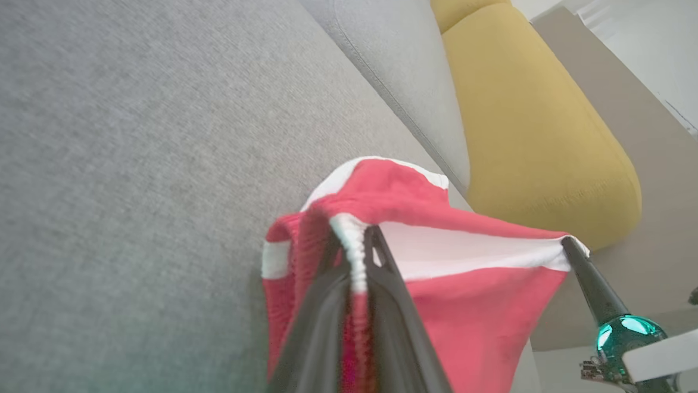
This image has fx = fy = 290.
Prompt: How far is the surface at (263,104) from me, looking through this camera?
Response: 17.8 cm

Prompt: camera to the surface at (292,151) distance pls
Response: 18.2 cm

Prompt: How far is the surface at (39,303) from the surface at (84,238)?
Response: 2.2 cm

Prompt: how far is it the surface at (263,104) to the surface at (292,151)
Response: 3.3 cm

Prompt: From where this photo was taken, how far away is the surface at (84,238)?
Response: 9.5 cm

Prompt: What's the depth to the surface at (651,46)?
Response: 128.4 cm

